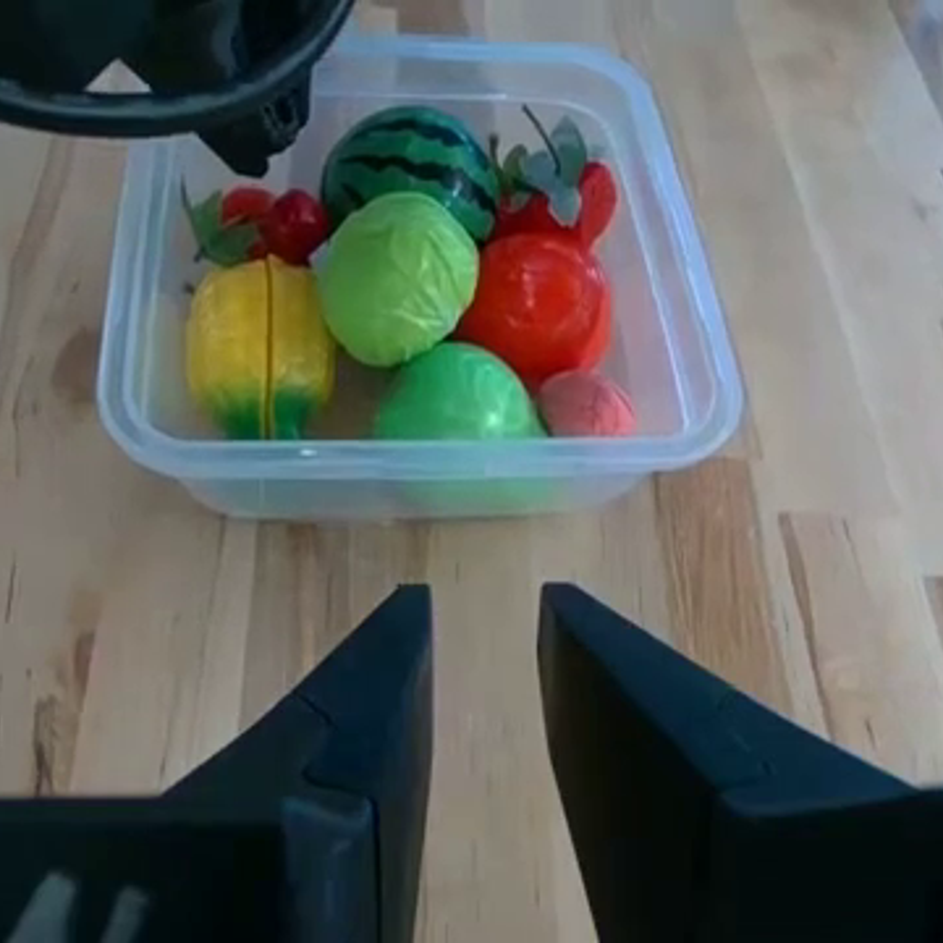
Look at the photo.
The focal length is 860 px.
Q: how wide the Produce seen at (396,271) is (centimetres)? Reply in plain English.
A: The Produce seen at (396,271): about 4.9 cm.
